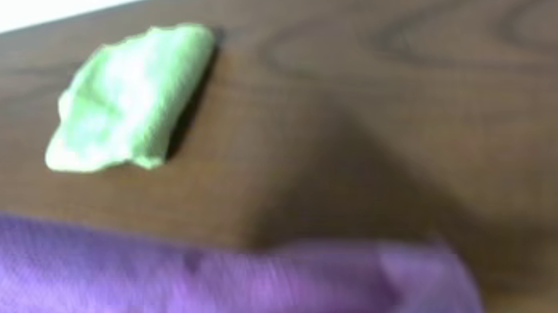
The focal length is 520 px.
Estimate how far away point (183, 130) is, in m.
0.480
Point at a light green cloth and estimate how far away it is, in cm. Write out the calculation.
Position in the image: (125, 98)
Edge pixels: (94, 169), (157, 28)
Span in the image = sqrt((157 - 94)**2 + (169 - 28)**2) = 154 px
Real span ~ 14.8 cm
Distance from the camera = focal length * real span / span in the image = 520 * 14.8 / 154 = 50.0 cm
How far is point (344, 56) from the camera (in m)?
0.420
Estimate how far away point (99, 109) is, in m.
0.488
